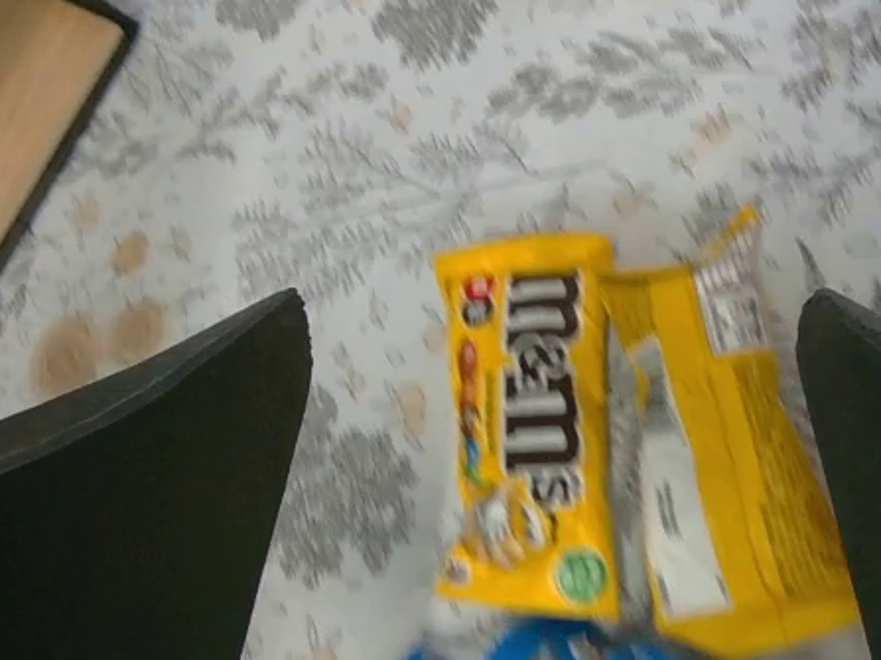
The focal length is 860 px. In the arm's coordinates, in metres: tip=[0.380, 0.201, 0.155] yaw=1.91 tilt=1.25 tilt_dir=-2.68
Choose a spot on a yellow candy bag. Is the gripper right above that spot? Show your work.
Yellow candy bag: at (533, 556)
Going straight down, the gripper lands at: (690, 395)
Offset right in the picture: about -0.054 m
Offset up in the picture: about -0.045 m
Picture right, in the arm's axes = (cos(yaw), sin(yaw)) = (cos(1.91), sin(1.91)) = (-0.333, 0.943)
Picture up, in the arm's axes = (-sin(yaw), cos(yaw)) = (-0.943, -0.333)
Move = offset right * picture right + offset up * picture up = -0.054 * (-0.333, 0.943) + (-0.045) * (-0.943, -0.333) = (0.060, -0.036) m
Target = tip + move = (0.380, 0.201) + (0.060, -0.036) = (0.440, 0.165) m
Distance to move = sqrt(0.060^2 + (-0.036)^2) = 0.070 m
Lined up (within 0.02 m)? 0.070 >= 0.02, so no
